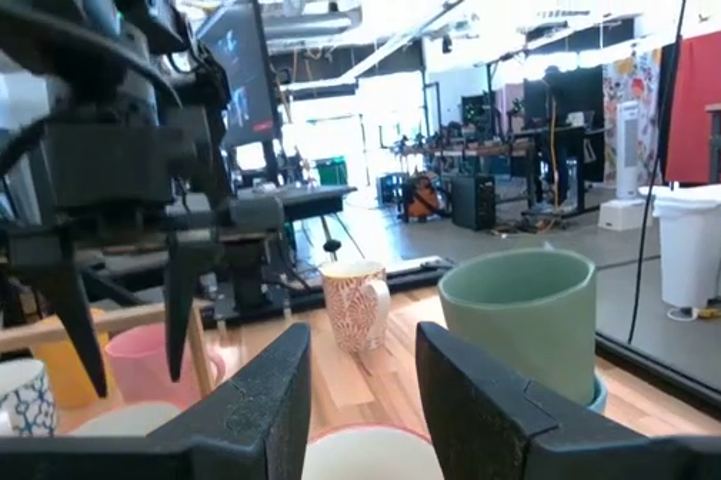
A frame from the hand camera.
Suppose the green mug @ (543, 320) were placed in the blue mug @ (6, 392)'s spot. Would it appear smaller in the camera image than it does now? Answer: Yes
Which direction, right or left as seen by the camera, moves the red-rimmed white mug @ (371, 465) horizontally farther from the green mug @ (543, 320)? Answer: Left
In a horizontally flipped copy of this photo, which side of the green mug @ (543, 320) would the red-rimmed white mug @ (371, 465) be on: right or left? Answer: Right
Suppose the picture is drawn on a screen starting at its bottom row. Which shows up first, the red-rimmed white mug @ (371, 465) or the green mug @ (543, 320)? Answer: The red-rimmed white mug
